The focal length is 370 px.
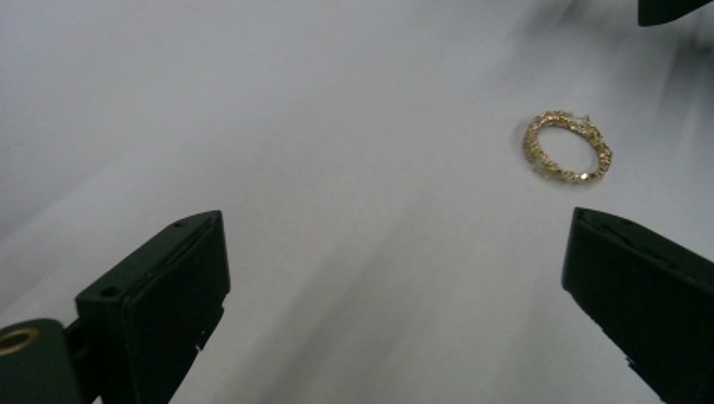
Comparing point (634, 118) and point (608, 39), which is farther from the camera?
point (608, 39)

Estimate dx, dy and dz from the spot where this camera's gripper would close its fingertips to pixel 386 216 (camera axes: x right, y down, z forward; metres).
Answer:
(0.004, -0.001, 0.053)

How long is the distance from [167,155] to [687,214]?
255mm

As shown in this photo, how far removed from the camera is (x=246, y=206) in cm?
16.5

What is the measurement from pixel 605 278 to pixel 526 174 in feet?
0.378

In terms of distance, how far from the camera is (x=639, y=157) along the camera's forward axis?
7.63 inches

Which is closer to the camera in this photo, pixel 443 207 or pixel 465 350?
pixel 465 350

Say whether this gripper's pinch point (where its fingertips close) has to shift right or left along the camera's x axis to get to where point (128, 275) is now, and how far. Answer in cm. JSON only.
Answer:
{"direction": "left", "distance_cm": 4.8}

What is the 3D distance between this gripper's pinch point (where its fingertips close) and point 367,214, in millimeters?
53

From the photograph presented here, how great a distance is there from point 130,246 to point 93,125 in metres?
0.077

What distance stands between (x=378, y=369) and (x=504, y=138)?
13.4cm

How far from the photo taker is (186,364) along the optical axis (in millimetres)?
68

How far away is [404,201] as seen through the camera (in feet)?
0.561

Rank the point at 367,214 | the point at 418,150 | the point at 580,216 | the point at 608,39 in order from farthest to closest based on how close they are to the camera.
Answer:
the point at 608,39
the point at 418,150
the point at 367,214
the point at 580,216

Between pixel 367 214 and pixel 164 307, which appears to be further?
pixel 367 214

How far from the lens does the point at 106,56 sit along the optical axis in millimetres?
213

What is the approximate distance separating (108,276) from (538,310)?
147 millimetres

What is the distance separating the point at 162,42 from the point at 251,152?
10.6cm

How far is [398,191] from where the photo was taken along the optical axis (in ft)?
0.571

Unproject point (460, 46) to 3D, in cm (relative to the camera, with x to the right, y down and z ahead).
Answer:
(6.7, -10.1, 23.6)

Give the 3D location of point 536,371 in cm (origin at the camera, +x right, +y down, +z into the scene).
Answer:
(6.7, 6.3, 13.5)

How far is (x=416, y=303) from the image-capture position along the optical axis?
146 mm

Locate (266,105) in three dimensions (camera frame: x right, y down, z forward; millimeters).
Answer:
(-49, -53, 199)

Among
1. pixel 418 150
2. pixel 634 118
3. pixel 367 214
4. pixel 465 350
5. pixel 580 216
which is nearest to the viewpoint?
pixel 580 216

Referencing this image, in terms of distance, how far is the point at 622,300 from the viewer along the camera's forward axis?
74mm

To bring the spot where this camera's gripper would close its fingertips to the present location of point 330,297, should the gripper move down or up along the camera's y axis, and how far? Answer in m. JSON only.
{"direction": "down", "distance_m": 0.030}

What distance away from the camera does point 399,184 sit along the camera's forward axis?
6.94 inches
